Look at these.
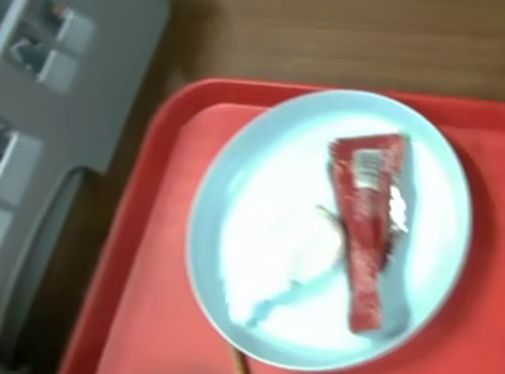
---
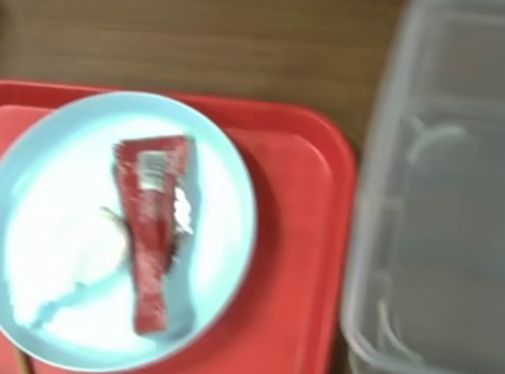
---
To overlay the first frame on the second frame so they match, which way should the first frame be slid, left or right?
Left
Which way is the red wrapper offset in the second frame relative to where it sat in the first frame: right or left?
Left
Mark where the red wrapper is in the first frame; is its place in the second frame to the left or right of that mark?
Left
